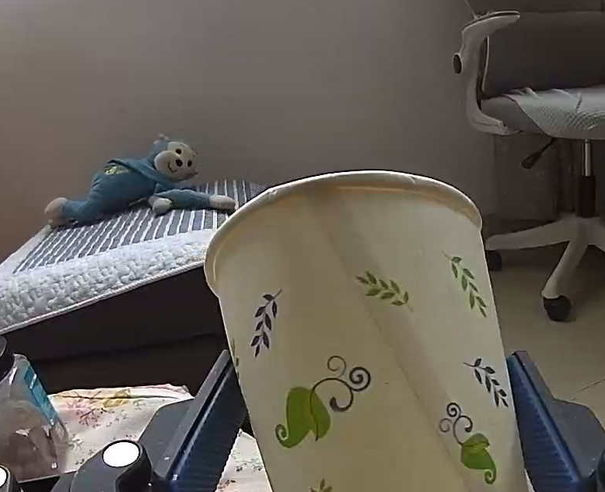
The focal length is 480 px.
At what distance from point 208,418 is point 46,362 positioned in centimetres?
79.9

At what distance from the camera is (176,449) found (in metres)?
0.082

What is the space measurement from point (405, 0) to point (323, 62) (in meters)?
0.299

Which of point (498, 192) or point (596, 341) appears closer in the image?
point (596, 341)

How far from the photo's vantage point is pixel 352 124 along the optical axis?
4.306 ft

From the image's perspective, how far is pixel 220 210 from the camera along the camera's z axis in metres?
0.877

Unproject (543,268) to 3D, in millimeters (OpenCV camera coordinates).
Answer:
(664, 65, 1216)

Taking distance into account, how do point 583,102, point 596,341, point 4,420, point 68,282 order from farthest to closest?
point 596,341 → point 583,102 → point 68,282 → point 4,420

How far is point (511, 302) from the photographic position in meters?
1.103

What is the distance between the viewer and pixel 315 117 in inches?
50.85

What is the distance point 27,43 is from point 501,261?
1.482m

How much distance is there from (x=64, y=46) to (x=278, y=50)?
0.600 meters

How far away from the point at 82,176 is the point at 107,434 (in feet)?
3.035

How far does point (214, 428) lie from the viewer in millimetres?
94

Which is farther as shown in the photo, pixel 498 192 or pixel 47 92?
pixel 498 192

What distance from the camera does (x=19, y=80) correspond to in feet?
3.691

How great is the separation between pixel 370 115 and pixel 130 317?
0.888 meters

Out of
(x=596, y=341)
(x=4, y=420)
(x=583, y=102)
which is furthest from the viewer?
(x=596, y=341)

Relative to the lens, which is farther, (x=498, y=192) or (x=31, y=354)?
(x=498, y=192)

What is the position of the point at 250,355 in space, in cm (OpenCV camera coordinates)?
(-1.1, 2.2, 9.6)

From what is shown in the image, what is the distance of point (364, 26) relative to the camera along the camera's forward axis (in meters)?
1.224

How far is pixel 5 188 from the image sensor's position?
1.212m

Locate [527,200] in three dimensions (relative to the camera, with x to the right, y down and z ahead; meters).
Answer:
(0.687, -0.141, 1.359)
